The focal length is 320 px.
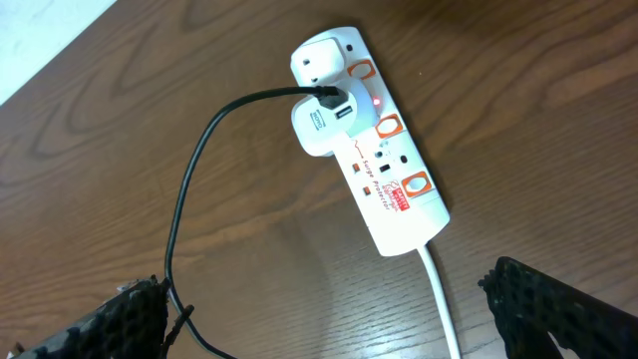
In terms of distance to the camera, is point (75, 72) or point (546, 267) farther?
point (75, 72)

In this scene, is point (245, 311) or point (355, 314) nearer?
point (355, 314)

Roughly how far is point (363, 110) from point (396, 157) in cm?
5.2

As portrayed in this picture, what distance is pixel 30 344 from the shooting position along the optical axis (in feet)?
1.63

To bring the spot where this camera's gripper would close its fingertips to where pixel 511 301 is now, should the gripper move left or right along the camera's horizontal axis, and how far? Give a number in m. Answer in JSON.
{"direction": "right", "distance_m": 0.046}

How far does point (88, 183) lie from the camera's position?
17.49 inches

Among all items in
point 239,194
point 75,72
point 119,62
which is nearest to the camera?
point 239,194

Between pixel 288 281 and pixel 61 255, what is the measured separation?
1.206ft

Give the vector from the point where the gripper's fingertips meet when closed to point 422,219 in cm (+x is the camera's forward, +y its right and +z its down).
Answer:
(17.0, 8.7, 0.0)

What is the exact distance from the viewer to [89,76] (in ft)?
1.45

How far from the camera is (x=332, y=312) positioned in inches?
12.60

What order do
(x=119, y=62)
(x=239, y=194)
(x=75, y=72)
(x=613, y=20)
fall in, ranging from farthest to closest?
(x=75, y=72) > (x=119, y=62) > (x=239, y=194) > (x=613, y=20)

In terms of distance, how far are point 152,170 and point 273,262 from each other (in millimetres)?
197

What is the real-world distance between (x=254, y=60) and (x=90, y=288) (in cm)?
38.7

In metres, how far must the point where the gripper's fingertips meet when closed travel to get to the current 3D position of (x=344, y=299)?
0.24

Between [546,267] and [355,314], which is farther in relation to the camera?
[355,314]

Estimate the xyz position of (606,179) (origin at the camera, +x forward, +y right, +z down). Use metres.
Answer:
(0.244, 0.221, 0.001)

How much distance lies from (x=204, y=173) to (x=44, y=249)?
0.32 metres

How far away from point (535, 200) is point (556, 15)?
148 millimetres

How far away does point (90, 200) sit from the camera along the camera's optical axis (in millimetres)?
443

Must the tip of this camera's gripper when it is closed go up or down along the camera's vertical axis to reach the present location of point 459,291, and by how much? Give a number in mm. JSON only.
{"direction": "down", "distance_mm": 64}

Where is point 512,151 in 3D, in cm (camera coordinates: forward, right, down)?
(26.6, 16.3, -2.2)

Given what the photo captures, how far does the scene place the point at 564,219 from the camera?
0.25 meters

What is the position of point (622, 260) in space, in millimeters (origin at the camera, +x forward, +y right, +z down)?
(240, 229, 62)

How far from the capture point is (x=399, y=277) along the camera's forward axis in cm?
29.7

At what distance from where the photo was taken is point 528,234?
262mm

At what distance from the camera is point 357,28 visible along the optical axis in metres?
0.31
